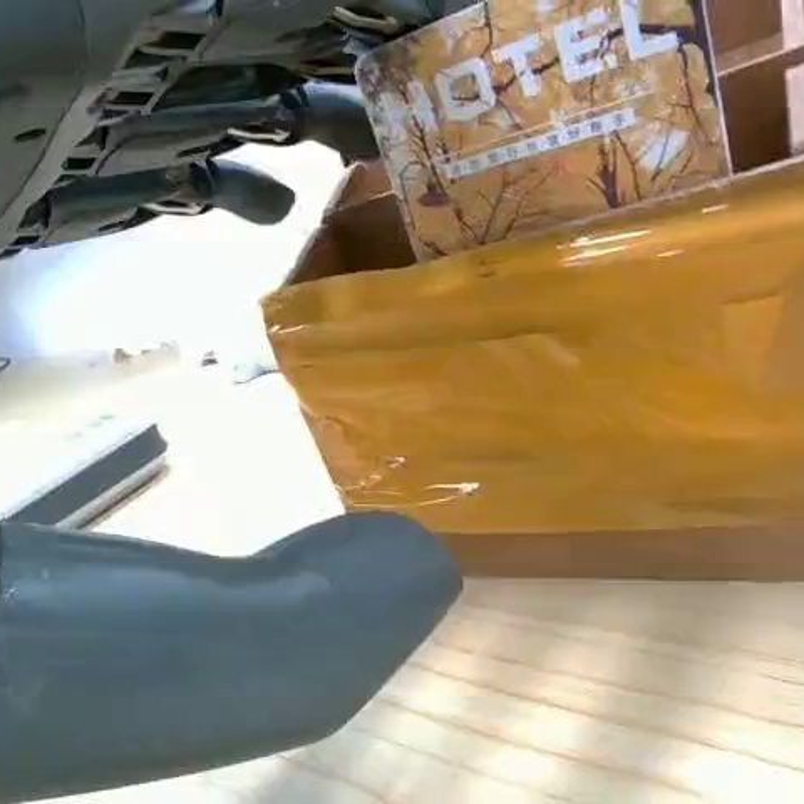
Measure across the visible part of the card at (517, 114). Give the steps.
Actual size: about 5.2 cm
Edges: (384, 153), (705, 60)
Apparent size = sqrt((705 - 384)^2 + (153 - 60)^2) = 334 px
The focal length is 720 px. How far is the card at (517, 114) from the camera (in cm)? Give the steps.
Distance from the camera = focal length * actual size / apparent size = 720 * 5.2 / 334 = 11.2 cm
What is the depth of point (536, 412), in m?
0.13
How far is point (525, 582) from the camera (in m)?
0.15
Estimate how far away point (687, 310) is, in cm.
11.0
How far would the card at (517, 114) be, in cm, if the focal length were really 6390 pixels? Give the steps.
Distance from the camera = focal length * actual size / apparent size = 6390 * 5.2 / 334 = 99.5 cm
